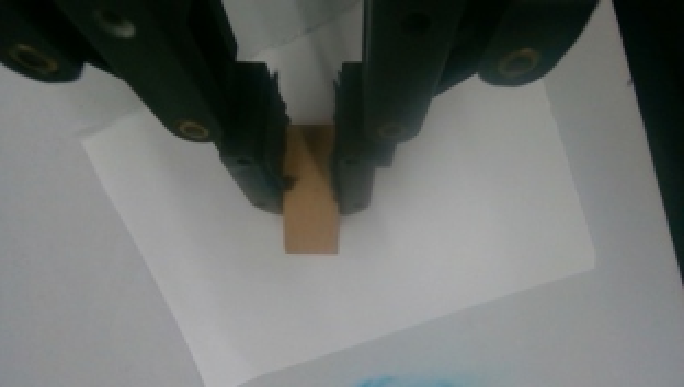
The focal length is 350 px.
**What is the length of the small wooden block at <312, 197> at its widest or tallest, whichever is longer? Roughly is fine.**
3 centimetres

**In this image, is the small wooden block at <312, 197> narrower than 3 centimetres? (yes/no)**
yes

